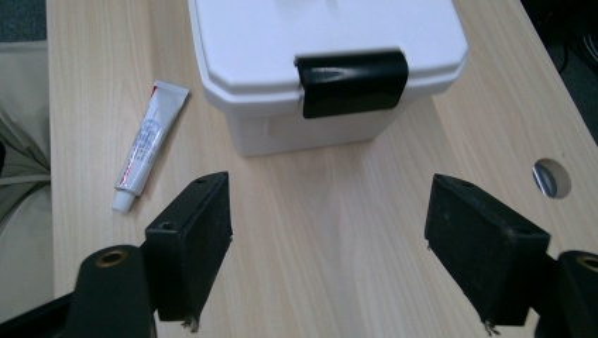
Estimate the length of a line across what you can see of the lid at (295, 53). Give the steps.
Real size ~ 17.3 cm
Edge pixels: (196, 53), (466, 53)
Size in the image = 466 - 196 = 270 px
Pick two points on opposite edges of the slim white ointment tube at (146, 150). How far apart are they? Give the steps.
Real size ~ 13.4 cm
Edge pixels: (123, 212), (172, 84)
Size in the image = sqrt((172 - 123)**2 + (212 - 84)**2) = 137 px
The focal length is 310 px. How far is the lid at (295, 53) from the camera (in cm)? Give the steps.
Distance from the camera = focal length * real size / size in the image = 310 * 17.3 / 270 = 19.9 cm
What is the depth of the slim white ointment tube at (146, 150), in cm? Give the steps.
Distance from the camera = focal length * real size / size in the image = 310 * 13.4 / 137 = 30.3 cm
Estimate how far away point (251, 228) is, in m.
0.29
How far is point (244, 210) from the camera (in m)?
0.29
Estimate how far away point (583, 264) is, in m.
0.06
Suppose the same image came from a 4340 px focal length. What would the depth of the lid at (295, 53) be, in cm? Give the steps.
Distance from the camera = focal length * real size / size in the image = 4340 * 17.3 / 270 = 278.1 cm
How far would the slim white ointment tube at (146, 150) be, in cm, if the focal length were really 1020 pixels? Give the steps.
Distance from the camera = focal length * real size / size in the image = 1020 * 13.4 / 137 = 99.8 cm
